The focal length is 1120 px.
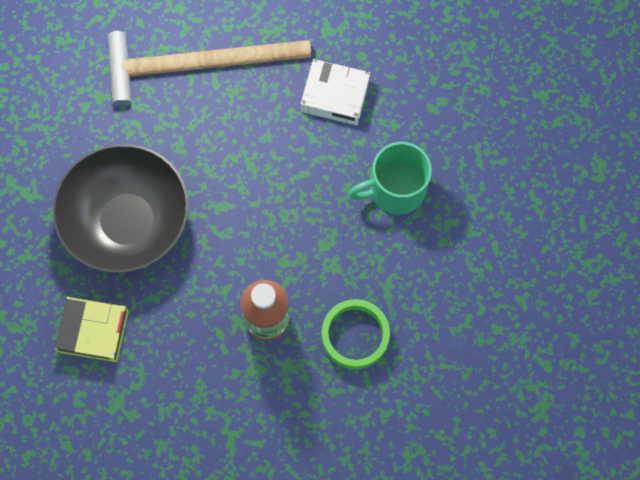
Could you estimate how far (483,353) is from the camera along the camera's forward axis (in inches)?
61.16

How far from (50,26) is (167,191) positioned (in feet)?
1.084

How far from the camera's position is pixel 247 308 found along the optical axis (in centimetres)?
145.9

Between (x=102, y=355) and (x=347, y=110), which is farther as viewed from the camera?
(x=347, y=110)

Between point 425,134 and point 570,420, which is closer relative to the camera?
point 570,420

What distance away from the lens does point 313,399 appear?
1.533 m

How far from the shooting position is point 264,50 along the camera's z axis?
1655mm

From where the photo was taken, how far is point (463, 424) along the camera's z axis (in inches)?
60.04

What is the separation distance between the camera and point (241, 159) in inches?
64.28

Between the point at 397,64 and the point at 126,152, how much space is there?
42.4 centimetres

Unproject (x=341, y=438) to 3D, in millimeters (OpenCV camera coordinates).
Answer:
(29, 269, 1519)

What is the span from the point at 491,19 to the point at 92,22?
0.604m

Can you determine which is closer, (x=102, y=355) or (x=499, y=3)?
(x=102, y=355)

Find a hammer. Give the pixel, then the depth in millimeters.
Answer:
(188, 61), 1650 millimeters

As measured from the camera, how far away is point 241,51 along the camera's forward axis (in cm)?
165.4

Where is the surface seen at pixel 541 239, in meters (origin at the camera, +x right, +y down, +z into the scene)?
(0.316, -0.001, 1.601)

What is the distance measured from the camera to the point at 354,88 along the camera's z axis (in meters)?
1.634

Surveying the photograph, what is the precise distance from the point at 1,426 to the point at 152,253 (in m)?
0.310
